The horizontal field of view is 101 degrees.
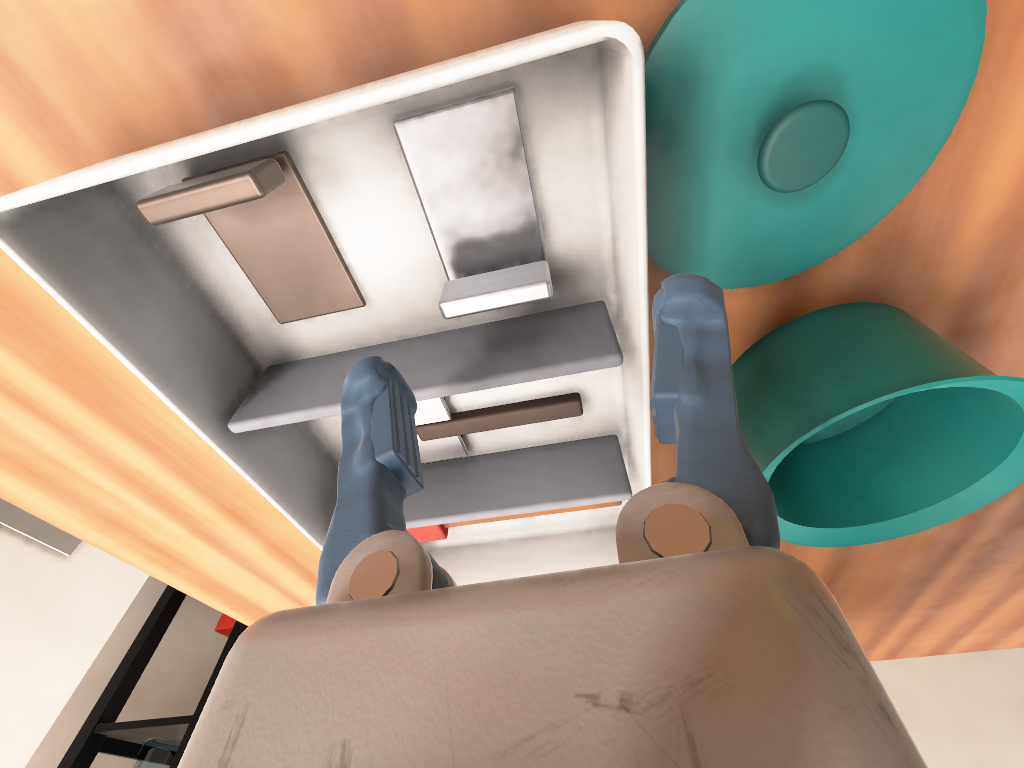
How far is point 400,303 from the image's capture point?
0.18m

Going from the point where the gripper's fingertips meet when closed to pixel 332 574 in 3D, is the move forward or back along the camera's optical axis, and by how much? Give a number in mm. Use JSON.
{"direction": "back", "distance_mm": 45}

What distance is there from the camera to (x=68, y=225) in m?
0.14

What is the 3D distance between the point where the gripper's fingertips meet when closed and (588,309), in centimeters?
6.6

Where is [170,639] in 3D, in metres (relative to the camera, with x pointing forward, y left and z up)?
(1.782, 1.449, -1.084)

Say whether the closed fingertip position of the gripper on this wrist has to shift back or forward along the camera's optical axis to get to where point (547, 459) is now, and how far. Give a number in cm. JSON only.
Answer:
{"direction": "forward", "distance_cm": 11.2}

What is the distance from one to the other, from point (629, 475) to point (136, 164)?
252mm

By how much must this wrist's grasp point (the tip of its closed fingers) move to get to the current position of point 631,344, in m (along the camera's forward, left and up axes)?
(0.040, -0.043, 0.005)

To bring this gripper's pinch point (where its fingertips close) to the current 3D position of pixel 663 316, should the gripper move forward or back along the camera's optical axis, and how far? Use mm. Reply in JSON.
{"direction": "back", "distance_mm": 24}

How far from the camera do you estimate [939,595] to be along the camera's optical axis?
1.290ft

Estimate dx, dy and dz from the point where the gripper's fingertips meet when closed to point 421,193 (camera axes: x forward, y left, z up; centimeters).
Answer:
(2.8, 3.6, 5.8)

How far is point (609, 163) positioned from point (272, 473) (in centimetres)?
20.0

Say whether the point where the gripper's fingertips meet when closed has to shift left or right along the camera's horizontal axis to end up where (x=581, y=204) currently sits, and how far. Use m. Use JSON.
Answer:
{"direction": "right", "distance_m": 0.023}

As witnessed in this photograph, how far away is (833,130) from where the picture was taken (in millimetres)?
127

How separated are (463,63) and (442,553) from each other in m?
0.30

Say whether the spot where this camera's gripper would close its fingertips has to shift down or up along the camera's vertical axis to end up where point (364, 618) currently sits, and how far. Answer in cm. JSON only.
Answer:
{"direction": "down", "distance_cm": 3.9}

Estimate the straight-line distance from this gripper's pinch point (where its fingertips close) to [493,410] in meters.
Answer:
0.10

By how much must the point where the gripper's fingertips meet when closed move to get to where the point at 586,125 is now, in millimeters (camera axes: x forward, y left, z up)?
(17, -22, 75)

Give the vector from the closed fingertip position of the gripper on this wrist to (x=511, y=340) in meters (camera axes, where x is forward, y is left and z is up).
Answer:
(0.051, 0.003, 0.007)

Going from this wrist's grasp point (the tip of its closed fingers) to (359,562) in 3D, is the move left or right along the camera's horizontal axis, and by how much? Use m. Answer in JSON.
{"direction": "left", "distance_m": 0.030}
